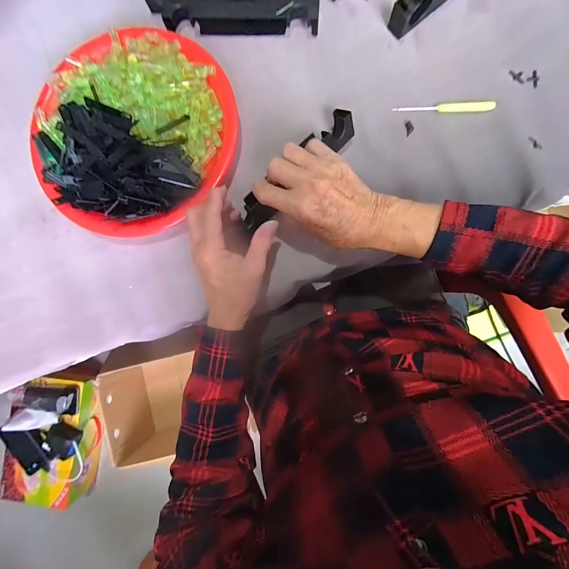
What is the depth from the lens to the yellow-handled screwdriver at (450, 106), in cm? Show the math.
Edges: (392, 109), (496, 106)
Real size parallel to the image plane ≈ 12.6 cm
Apparent size = √((496 - 392)² + (109 - 106)²) = 104 px
Focal length ≈ 270 px
Depth = focal length · real size / apparent size = 270 · 12.6 / 104 = 32.7 cm
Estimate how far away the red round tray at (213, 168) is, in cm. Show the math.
Edges: (134, 27), (134, 238)
Real size parallel to the image plane ≈ 25.9 cm
Apparent size = 238 - 27 = 211 px
Depth = focal length · real size / apparent size = 270 · 25.9 / 211 = 33.1 cm
